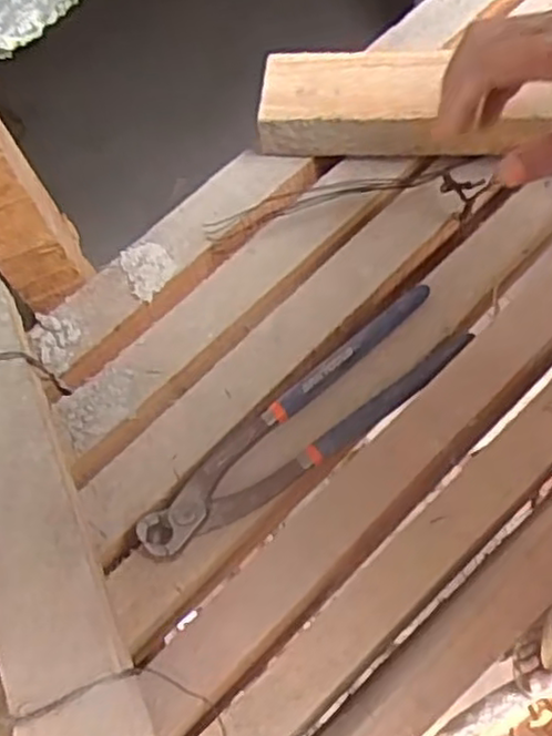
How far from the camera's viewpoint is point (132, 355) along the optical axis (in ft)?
1.54

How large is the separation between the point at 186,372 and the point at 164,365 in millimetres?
14

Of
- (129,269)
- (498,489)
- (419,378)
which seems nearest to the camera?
(498,489)

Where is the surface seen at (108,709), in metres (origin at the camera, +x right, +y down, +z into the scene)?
(-0.077, 0.157, 0.346)

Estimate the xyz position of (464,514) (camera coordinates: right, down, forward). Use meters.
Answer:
(0.100, 0.078, 0.398)

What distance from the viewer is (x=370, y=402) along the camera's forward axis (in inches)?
17.41

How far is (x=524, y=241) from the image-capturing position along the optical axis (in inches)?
19.28

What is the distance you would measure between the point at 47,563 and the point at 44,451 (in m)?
0.06

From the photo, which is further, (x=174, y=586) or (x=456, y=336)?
(x=456, y=336)

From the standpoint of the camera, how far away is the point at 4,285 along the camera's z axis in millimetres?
469

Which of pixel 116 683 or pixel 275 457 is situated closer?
pixel 116 683

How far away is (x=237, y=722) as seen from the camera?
374mm

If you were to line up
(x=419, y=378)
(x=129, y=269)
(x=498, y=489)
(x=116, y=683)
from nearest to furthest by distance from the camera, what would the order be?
(x=116, y=683) → (x=498, y=489) → (x=419, y=378) → (x=129, y=269)

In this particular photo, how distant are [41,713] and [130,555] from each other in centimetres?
9.3

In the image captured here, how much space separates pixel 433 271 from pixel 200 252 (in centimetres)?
14.9

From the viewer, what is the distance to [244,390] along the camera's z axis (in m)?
0.45

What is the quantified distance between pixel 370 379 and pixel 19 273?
0.717ft

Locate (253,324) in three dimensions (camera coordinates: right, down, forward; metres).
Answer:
(-0.014, -0.027, 0.484)

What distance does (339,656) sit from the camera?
14.90 inches

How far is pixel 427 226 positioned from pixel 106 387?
225 millimetres

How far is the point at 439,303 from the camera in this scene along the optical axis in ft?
1.58

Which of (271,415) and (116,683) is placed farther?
(271,415)

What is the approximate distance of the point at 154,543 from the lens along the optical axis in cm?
41.2
